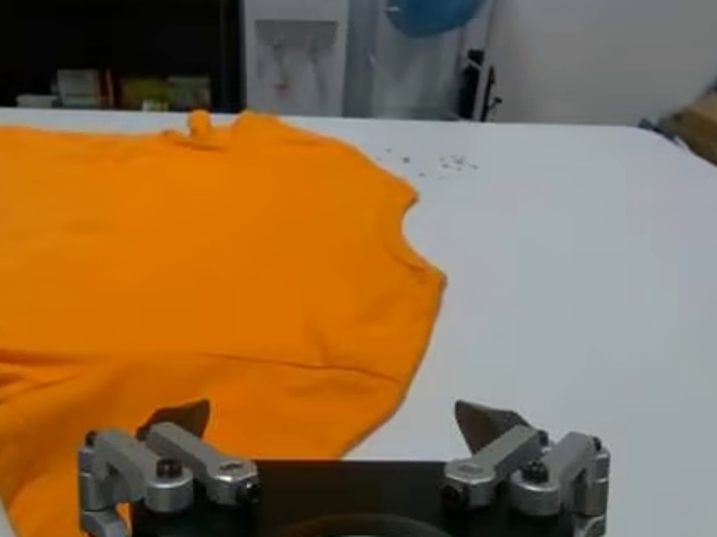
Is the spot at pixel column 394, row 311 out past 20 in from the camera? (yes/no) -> no
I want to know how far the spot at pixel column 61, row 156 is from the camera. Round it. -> 52 cm
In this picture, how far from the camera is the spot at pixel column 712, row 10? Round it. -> 208 cm
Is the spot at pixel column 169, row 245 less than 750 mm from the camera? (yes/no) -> yes
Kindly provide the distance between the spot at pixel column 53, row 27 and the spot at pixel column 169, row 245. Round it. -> 184 cm
